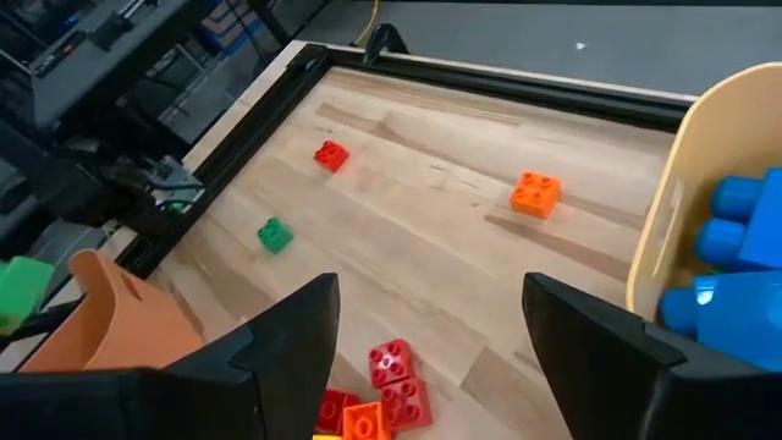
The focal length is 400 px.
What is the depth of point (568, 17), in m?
1.743
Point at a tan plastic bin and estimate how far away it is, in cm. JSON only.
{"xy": [728, 136], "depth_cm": 22.6}
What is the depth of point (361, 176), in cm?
48.1
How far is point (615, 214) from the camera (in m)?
0.321
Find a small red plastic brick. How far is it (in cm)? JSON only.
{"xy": [389, 355], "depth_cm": 32.3}
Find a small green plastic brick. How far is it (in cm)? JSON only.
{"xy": [275, 236], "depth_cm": 46.6}
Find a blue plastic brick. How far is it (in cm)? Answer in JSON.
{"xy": [734, 300], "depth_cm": 19.8}
